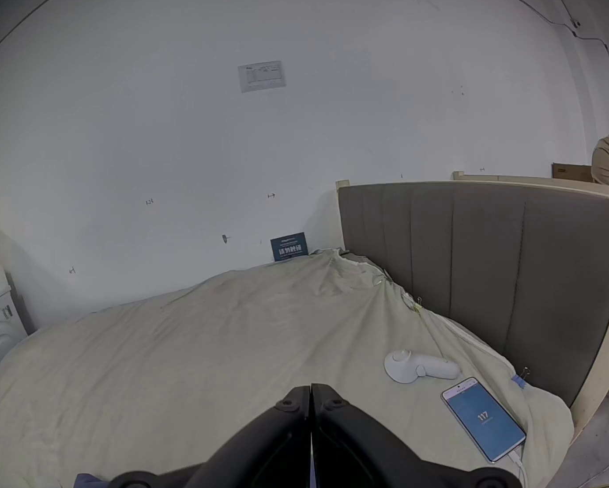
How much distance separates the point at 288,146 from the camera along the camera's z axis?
118.5 cm

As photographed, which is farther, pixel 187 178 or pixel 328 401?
pixel 187 178

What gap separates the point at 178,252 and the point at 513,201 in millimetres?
1284

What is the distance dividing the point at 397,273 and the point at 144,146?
4.117 feet

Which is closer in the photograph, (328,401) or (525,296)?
(328,401)

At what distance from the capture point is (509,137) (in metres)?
1.437

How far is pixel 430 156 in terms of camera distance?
1339 millimetres

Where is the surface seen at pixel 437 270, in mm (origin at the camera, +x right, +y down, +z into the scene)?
(290, 52, 498)

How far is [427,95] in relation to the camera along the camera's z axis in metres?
1.264

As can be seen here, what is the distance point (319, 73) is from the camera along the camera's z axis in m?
1.137

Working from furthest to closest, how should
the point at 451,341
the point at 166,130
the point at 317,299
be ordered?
the point at 166,130 > the point at 317,299 > the point at 451,341

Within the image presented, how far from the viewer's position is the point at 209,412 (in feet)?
1.193

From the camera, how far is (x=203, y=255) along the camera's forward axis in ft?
3.904

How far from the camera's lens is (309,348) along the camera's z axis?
0.491m

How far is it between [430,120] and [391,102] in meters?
0.282

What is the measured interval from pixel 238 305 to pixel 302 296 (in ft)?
0.711

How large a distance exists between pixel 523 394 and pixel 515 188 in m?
0.304

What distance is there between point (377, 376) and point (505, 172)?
196.2 centimetres

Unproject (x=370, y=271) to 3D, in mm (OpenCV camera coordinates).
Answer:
(202, 81, 752)

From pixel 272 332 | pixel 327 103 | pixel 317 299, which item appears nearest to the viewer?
pixel 272 332

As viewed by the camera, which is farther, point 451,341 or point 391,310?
point 391,310

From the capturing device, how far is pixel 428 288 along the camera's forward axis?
54.6 cm

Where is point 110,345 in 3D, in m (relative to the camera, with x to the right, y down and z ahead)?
(-0.669, 0.315, 0.643)
